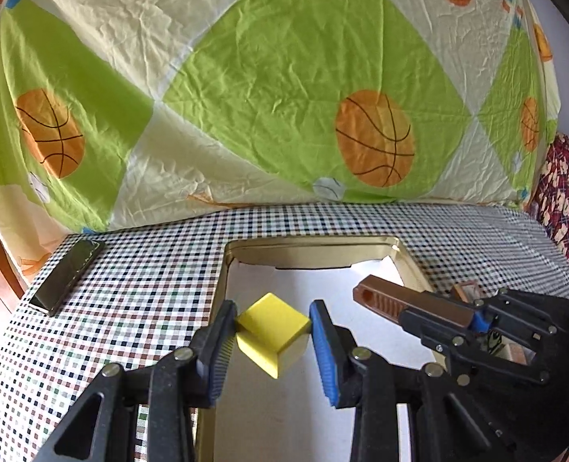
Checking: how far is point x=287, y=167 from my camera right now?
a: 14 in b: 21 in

a

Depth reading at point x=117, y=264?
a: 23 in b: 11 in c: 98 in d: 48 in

b

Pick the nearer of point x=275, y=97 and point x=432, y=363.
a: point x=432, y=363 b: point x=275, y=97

a

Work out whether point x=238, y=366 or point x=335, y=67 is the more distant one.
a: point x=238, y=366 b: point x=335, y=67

b

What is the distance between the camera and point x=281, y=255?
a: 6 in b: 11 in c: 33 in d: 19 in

b

